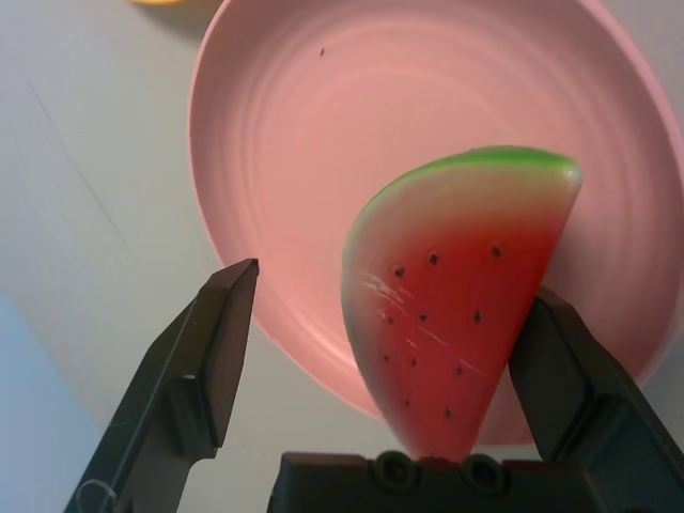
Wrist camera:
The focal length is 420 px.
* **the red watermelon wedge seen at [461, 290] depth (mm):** 104
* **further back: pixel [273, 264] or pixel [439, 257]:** pixel [273, 264]
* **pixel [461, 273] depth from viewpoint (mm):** 102
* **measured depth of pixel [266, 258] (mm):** 216
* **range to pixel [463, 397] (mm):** 113
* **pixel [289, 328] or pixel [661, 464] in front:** pixel [661, 464]
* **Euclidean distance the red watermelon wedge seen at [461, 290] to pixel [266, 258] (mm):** 132
